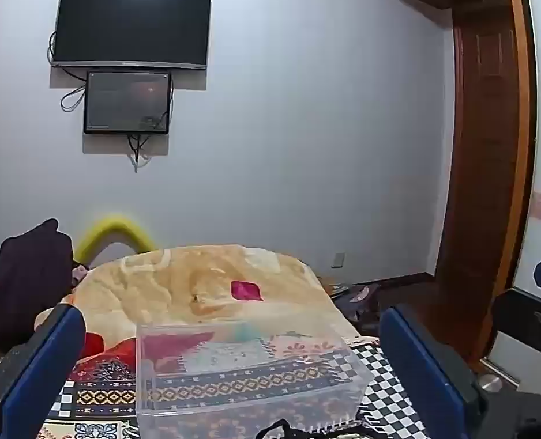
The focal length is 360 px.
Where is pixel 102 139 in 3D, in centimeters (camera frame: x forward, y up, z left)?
(150.2, 37.5, 78.1)

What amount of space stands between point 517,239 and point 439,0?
177.1cm

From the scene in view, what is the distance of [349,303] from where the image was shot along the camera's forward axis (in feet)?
5.66

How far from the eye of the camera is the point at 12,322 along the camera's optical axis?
70.3 centimetres

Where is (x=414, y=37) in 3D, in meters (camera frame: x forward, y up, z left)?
(2.053, 1.217, -1.015)

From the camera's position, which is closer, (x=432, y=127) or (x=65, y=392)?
(x=65, y=392)

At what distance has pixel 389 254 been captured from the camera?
2343 millimetres

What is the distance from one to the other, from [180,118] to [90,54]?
1.778 ft

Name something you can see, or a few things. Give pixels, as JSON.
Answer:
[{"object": "clear bin", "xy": [250, 382]}]

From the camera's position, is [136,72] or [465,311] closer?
[136,72]

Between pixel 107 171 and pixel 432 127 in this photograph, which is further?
pixel 432 127

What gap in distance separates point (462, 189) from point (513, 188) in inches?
17.50

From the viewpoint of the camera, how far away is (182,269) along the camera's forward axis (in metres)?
0.97

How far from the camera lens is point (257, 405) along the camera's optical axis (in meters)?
0.32

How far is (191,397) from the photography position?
0.41m

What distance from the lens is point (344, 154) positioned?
2.01 metres

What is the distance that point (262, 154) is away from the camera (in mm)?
1823

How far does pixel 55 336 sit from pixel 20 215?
1748 mm
